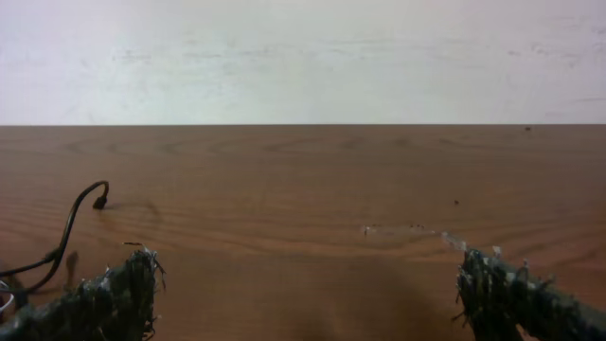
How much left-right adjustment before the fingers are lined up with the black plug at x=101, y=200?
A. 0.274 metres left B. 0.274 metres right
Answer:
A
If the end effector travels 0.6 metres straight along where it's pointed, does it stop short of the black plug at x=101, y=200?
A. Yes B. No
Answer:
B
